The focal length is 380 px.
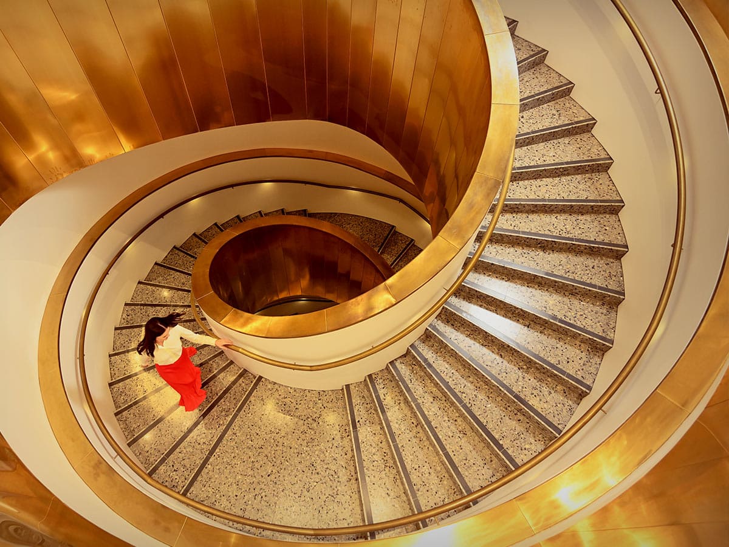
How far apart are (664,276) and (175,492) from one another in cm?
366

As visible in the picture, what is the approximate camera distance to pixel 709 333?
1852mm

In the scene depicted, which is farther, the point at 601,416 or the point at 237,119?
the point at 237,119

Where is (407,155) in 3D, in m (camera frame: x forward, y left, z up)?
(4.33, -0.49, 1.33)

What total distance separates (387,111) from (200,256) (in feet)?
8.28

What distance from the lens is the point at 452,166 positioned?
345cm

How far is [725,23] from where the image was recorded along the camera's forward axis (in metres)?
2.28

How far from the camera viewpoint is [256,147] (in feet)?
17.8

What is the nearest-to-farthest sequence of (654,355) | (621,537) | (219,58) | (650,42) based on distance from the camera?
1. (621,537)
2. (654,355)
3. (650,42)
4. (219,58)

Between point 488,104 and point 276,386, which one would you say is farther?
point 276,386

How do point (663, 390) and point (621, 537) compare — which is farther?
point (663, 390)

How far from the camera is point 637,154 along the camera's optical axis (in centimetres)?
320

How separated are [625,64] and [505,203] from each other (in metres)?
1.49

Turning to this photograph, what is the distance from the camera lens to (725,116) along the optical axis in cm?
218

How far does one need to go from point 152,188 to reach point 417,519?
4.50m

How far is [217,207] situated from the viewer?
228 inches

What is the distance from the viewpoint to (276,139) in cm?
542

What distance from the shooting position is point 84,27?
9.93 feet

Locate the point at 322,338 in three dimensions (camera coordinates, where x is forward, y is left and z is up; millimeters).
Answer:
(2660, 295, -451)

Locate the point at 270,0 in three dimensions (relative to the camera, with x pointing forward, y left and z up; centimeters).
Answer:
(358, 88, 256)

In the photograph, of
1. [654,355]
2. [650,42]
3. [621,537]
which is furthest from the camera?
[650,42]

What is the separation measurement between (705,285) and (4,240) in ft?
16.1

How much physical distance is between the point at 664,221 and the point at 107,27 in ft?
15.2
